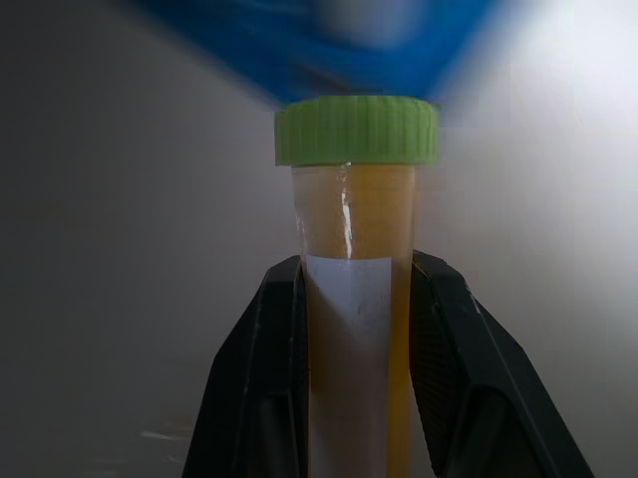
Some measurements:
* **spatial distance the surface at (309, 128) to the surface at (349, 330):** 4 cm
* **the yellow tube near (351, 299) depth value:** 8 cm
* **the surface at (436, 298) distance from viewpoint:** 7 cm
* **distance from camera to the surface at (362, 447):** 8 cm
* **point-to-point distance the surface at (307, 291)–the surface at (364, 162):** 3 cm
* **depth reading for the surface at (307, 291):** 8 cm
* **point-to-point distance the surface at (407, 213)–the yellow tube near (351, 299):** 2 cm
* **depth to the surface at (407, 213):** 8 cm
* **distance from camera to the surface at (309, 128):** 7 cm
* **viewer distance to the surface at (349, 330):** 8 cm
